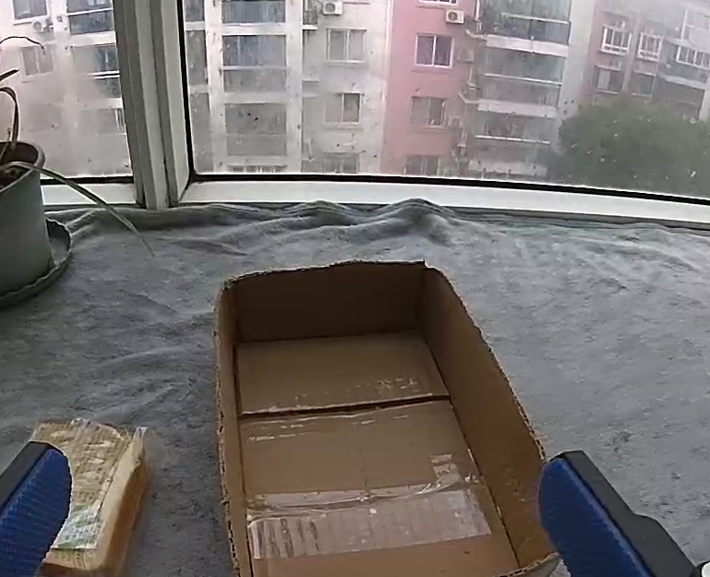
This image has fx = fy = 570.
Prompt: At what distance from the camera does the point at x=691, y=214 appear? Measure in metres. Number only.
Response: 0.671

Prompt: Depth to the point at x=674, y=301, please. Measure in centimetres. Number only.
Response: 53.7

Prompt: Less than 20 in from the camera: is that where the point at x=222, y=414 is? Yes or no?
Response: Yes.

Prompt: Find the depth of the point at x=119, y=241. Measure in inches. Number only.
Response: 22.0

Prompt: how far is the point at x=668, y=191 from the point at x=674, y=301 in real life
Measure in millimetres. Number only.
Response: 225

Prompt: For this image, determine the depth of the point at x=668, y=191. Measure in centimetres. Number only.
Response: 68.4

